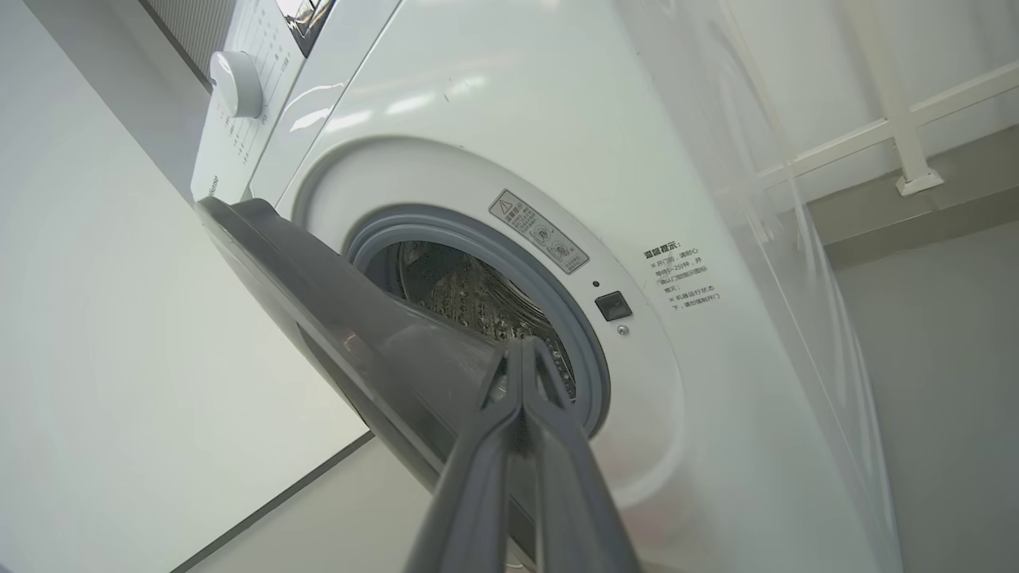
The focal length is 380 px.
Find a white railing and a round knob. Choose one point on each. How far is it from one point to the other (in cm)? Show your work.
White railing: at (899, 127), depth ~ 63.2 cm
Round knob: at (236, 84), depth ~ 29.5 cm
Offset in the image plane ~ 91.8 cm
Depth offset = 63.2 - 29.5 = 33.7 cm
Distance = sqrt(offset in the image plane**2 + depth offset**2) = sqrt(91.8**2 + 33.7**2) = 97.8 cm
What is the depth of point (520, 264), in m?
0.282
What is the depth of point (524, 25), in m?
0.173
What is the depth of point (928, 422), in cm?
43.5
